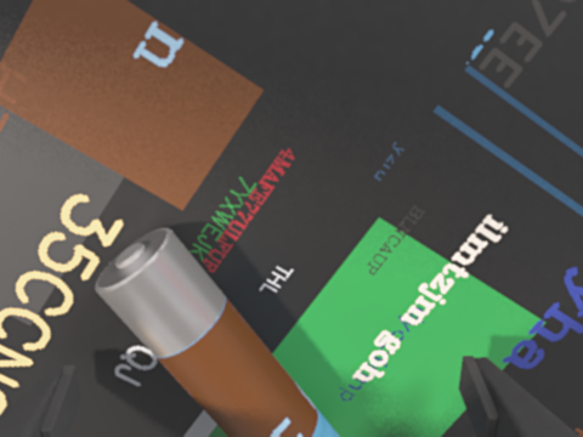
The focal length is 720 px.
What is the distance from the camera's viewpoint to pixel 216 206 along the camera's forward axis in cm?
14.5

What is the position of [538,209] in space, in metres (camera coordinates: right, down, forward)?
(0.052, -0.002, 0.150)

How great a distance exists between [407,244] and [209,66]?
5.5 cm

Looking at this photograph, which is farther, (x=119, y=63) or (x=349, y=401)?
(x=349, y=401)

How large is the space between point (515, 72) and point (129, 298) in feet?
0.278

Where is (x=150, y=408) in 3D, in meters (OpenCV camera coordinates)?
(-0.032, 0.044, 0.164)

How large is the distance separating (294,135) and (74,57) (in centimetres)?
4.3

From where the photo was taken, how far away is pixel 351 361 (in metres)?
0.162

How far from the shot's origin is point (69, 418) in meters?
0.143

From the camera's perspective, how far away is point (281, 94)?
0.448 feet

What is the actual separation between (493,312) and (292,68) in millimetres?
71

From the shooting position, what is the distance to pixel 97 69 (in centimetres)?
13.3

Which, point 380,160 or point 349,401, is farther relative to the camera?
point 349,401

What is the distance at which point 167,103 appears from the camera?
5.35 inches

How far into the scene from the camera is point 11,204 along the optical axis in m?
0.142

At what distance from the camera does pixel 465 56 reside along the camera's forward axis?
13.6 centimetres
